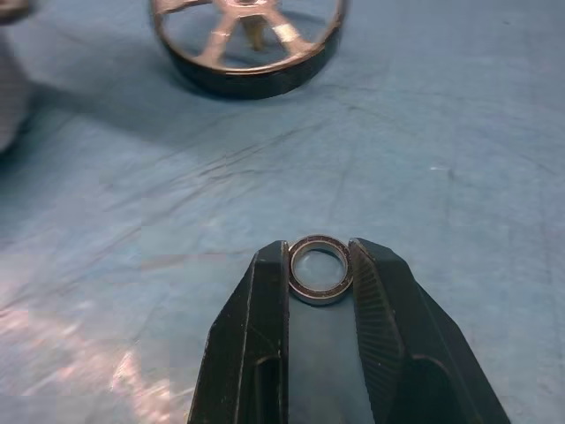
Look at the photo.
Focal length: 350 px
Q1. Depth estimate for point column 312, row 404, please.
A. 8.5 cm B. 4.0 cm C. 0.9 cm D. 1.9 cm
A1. A

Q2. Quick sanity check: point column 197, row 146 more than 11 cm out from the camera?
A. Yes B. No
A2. A

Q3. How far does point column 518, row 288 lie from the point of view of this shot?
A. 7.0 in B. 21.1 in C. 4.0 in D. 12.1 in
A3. C

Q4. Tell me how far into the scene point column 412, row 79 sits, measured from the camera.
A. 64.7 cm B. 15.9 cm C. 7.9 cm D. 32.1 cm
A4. B

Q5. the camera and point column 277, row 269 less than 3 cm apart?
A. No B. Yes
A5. A

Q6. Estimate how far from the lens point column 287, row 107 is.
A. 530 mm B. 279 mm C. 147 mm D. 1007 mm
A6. C

